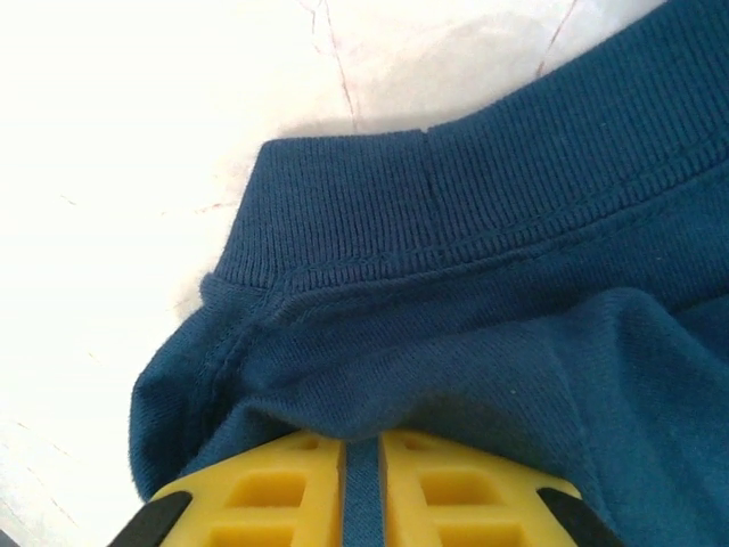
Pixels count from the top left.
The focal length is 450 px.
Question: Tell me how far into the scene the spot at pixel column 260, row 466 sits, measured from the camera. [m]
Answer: About 0.071 m.

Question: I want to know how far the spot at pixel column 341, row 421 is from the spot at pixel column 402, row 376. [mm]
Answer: About 12 mm.

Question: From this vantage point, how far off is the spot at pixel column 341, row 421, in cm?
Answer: About 7.2 cm.

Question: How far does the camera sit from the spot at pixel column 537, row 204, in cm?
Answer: About 7.1 cm.

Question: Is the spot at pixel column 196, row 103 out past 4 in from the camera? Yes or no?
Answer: No.

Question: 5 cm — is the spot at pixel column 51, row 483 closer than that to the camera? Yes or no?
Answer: No.

